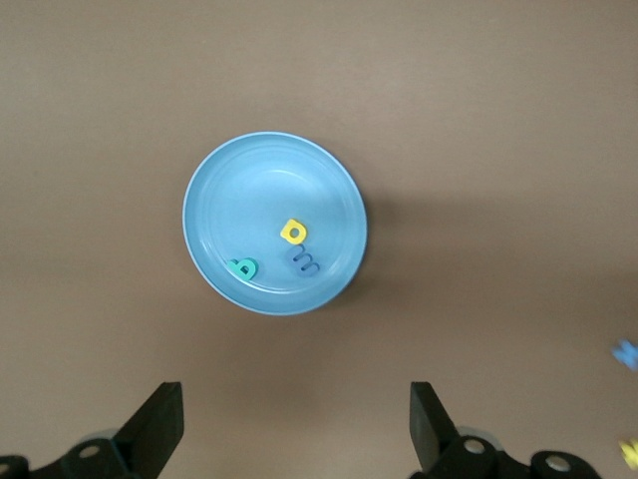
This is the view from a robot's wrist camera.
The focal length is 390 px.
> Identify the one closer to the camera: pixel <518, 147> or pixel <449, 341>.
Pixel <518, 147>.
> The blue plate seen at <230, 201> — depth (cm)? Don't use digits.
Forty-two centimetres.
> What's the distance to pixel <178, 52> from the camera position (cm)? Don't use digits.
Forty centimetres.
